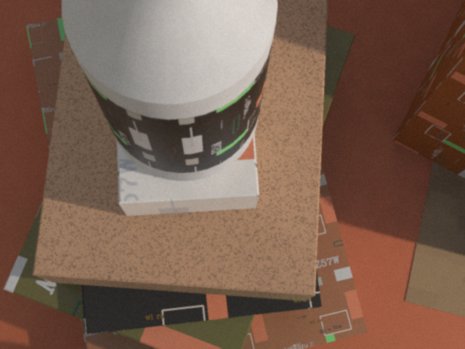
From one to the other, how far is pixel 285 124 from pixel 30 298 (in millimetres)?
161

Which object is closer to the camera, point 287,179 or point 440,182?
point 287,179

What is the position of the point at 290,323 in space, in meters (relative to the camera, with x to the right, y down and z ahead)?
(0.033, 0.086, 0.409)

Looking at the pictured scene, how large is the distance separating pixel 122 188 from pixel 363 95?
22.3 cm

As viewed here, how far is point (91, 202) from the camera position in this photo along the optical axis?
33.0 cm

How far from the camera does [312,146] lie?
339 mm

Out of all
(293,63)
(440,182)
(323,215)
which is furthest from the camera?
(440,182)

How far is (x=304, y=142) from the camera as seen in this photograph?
13.36 inches

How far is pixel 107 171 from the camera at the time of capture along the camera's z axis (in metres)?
0.334

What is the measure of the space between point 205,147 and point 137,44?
0.228ft

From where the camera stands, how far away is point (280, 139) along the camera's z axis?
0.339m

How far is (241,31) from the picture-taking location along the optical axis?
0.200m

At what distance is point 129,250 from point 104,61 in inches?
5.56

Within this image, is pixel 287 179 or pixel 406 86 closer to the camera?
pixel 287 179

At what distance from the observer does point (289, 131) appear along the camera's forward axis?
34.0 cm

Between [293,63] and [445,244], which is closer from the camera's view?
[293,63]

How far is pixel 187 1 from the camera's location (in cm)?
18.5

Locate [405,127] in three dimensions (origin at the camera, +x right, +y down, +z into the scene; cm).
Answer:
(10.5, -2.9, 43.3)

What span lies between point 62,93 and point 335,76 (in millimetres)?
154

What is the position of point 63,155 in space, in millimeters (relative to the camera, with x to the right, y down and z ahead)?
(-80, -9, 335)

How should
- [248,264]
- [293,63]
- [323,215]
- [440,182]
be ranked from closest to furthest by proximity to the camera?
1. [248,264]
2. [293,63]
3. [323,215]
4. [440,182]

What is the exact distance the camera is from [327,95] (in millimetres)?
401

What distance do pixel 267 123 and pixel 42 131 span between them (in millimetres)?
184
